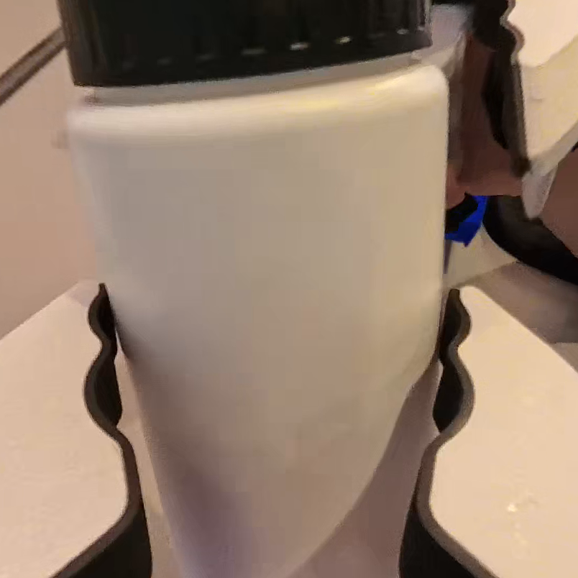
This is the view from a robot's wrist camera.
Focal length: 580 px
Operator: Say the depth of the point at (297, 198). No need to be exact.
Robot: 9 cm.
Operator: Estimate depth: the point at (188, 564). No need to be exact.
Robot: 14 cm.
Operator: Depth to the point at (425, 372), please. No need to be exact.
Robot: 12 cm.
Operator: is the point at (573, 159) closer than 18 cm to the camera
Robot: No.
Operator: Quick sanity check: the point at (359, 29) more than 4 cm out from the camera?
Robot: Yes.
